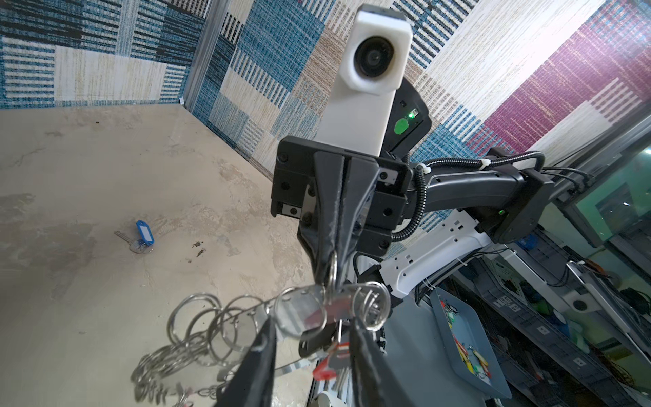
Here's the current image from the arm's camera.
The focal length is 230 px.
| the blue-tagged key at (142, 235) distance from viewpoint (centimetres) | 39 |
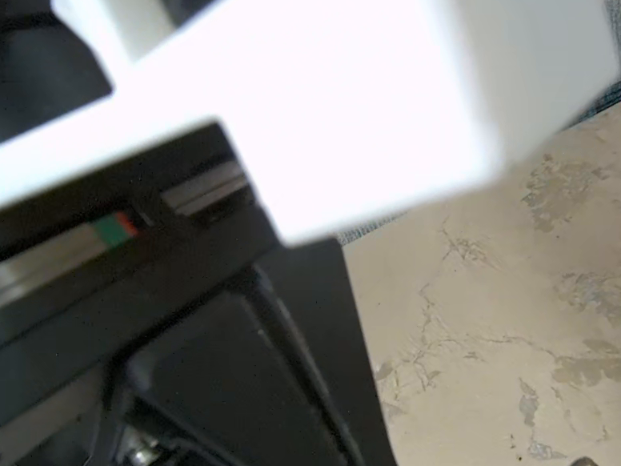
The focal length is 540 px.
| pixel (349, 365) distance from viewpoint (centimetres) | 11 |
